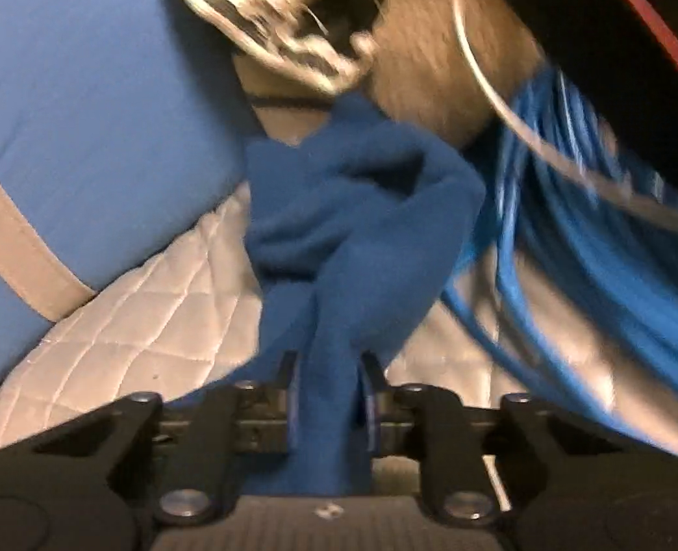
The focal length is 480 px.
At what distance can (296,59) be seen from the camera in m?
0.229

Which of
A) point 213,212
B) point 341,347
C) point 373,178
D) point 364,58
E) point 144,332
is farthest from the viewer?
point 213,212

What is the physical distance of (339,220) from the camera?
18.4cm

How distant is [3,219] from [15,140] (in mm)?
49

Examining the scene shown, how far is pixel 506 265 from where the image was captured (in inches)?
6.76

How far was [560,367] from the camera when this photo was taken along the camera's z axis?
0.149m

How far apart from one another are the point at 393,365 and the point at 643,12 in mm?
156

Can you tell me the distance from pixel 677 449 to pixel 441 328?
0.105 m

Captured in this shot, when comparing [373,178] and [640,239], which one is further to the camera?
[373,178]

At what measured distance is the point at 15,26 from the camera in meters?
0.209

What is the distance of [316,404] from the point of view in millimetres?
128

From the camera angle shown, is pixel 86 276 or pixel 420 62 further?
pixel 86 276

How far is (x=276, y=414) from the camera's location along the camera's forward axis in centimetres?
9.7

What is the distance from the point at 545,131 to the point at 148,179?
220 millimetres

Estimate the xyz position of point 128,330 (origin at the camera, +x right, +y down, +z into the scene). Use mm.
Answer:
(-119, 32, 253)

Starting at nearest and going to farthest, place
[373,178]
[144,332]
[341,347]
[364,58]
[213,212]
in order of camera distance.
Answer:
[341,347] → [373,178] → [364,58] → [144,332] → [213,212]

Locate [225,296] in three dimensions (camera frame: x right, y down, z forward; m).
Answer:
(-0.060, 0.011, 0.251)

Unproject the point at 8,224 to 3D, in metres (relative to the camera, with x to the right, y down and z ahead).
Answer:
(-0.200, -0.028, 0.242)

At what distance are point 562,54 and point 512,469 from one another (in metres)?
0.134

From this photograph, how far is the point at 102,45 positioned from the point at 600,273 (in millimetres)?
277

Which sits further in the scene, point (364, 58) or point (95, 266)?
point (95, 266)

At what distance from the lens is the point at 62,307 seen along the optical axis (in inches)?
10.88

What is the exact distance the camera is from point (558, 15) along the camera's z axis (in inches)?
5.20
